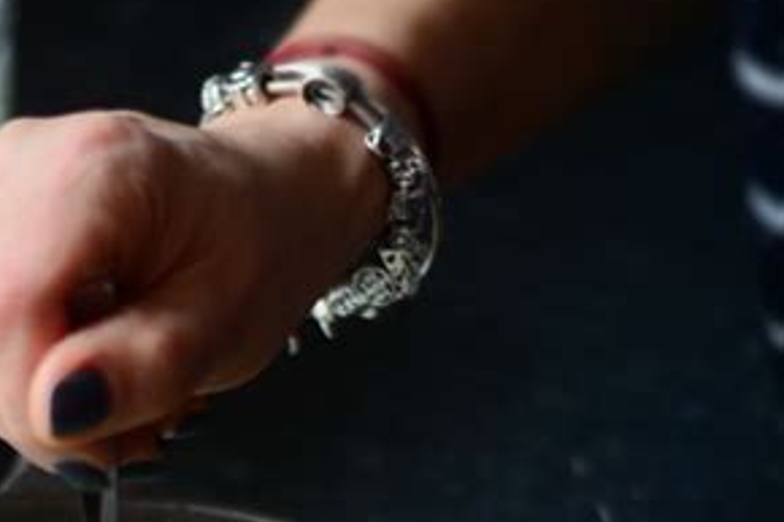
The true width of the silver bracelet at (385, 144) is 5.9 cm.
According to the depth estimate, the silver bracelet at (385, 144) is 87.4 cm from the camera.
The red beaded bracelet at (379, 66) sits 92.5 cm from the camera.
